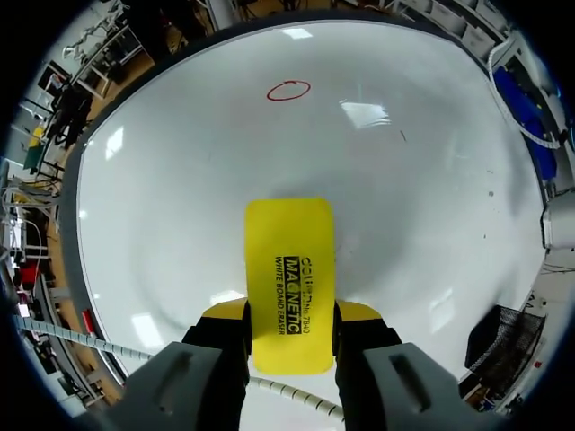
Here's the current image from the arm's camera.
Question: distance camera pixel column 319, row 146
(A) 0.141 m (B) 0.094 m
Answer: A

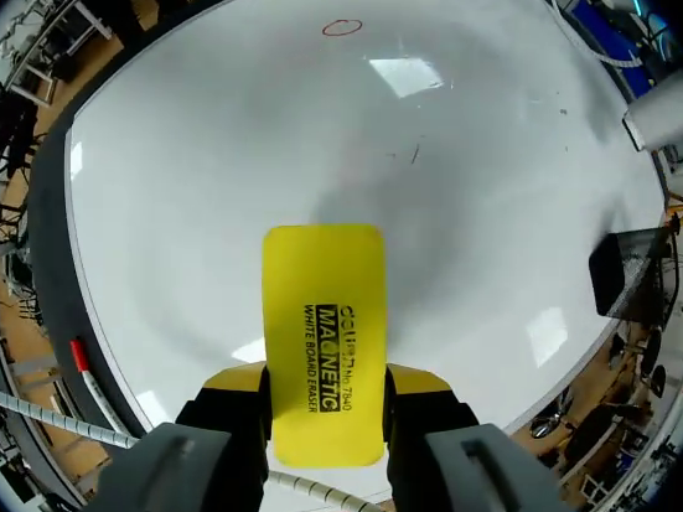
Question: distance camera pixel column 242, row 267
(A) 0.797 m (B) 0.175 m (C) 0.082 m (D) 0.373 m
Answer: B

